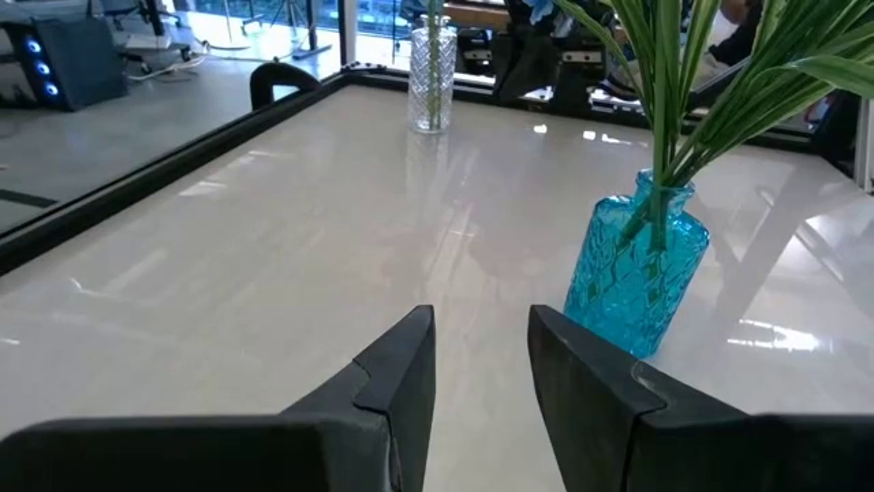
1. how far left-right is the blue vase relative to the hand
right: 0.100 meters
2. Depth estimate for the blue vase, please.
0.247 meters
